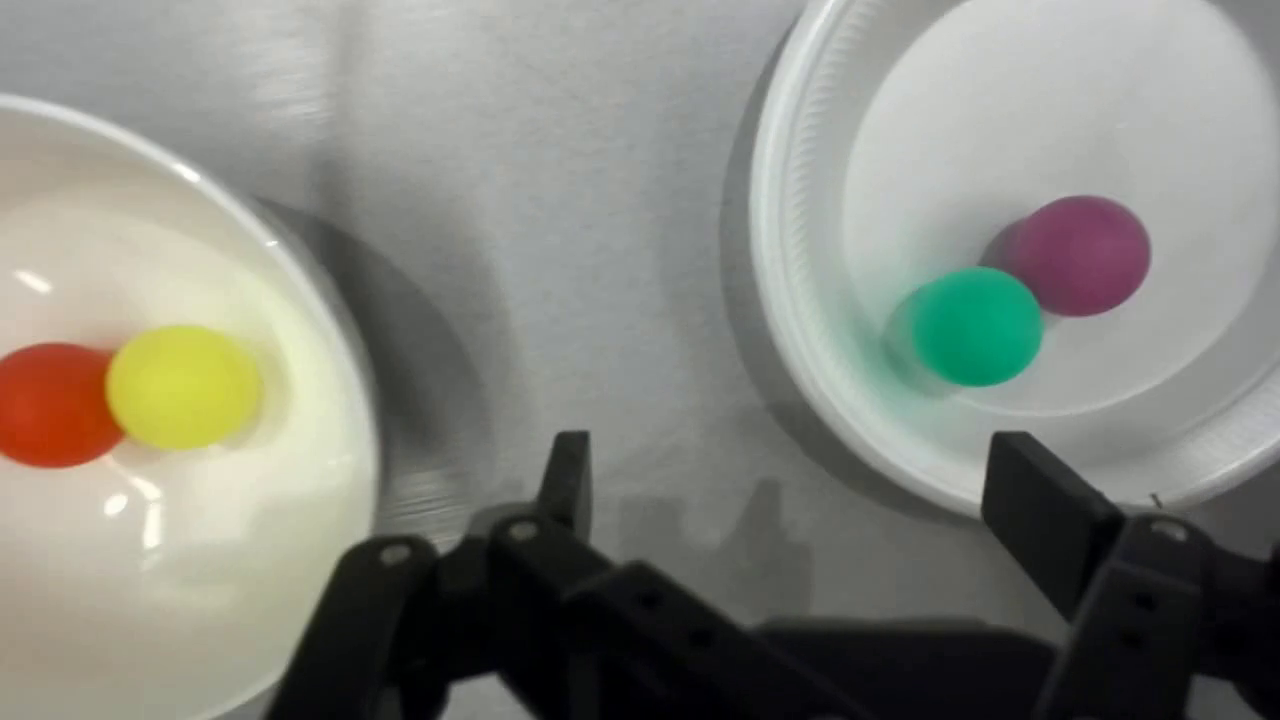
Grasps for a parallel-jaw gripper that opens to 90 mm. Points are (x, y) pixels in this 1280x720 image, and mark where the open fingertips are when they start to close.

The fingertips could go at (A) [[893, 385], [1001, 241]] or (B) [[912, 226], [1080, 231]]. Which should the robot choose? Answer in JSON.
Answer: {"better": "A", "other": "slips"}

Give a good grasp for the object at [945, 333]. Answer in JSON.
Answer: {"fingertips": [[907, 391], [995, 235]]}

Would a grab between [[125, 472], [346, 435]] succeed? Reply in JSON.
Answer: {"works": false, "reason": "slips"}

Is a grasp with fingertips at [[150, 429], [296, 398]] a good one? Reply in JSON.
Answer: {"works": true}

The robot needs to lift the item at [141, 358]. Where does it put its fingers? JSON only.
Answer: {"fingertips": [[146, 293], [263, 449]]}

